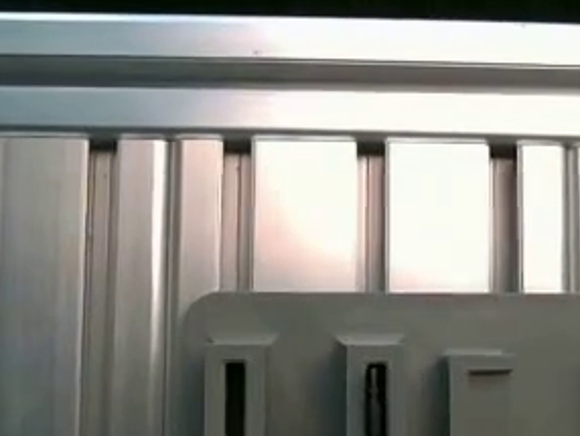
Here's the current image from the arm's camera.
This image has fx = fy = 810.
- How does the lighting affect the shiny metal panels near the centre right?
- Bright glare, overexposed
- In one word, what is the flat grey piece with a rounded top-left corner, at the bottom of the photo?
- Plate
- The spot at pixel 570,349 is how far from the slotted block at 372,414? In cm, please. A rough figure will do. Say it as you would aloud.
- Six centimetres
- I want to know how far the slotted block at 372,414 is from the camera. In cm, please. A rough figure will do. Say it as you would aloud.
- Twenty centimetres
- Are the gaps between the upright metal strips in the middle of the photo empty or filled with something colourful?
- They hold nothing colourful, only dark recesses and grey metal.
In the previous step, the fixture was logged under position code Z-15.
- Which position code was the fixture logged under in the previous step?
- Z-15
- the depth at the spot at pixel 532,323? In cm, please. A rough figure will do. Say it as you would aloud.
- Twenty-three centimetres
